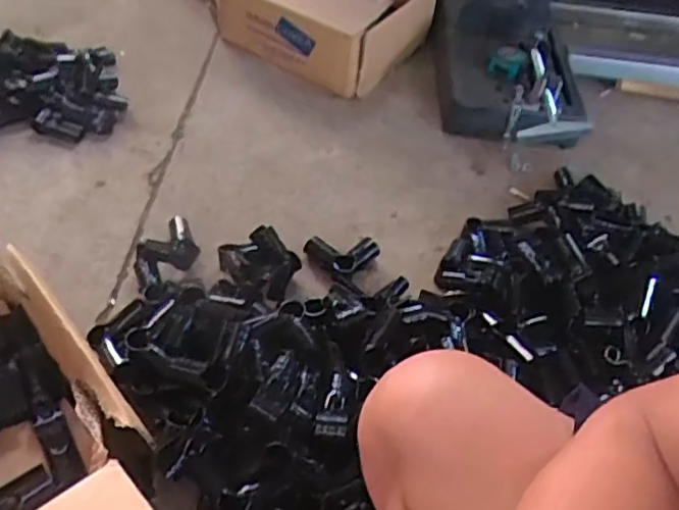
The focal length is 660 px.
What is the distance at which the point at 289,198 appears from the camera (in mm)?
1075

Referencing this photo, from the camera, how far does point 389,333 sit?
0.816m

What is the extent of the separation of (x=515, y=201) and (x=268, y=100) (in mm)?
557

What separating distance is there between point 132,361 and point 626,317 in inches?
24.43

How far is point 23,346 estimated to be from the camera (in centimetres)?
75.7

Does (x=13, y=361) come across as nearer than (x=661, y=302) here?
Yes

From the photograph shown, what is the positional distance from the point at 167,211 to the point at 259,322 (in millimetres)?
356

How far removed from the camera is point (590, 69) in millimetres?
1509

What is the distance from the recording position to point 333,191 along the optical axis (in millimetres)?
1100

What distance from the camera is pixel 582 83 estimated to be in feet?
5.038

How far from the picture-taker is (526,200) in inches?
42.57

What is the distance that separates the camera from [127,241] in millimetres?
1006

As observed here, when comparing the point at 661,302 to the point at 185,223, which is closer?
the point at 661,302

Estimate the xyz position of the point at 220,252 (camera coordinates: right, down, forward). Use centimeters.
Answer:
(-17.0, -0.4, 93.9)

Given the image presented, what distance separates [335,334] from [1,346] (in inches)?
14.74

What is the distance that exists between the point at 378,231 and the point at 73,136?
58.1cm

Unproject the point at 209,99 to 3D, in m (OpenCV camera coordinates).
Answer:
(-0.260, -0.312, 1.314)

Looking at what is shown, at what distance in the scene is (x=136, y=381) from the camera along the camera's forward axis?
0.770m

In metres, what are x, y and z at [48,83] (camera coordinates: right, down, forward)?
(-0.544, -0.321, 1.226)

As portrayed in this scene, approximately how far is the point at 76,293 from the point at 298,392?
37.1 cm

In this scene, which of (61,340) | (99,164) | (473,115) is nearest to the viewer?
(61,340)

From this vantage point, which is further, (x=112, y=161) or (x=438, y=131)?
(x=438, y=131)

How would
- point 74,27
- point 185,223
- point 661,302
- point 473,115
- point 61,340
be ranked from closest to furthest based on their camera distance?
point 61,340 → point 661,302 → point 185,223 → point 473,115 → point 74,27
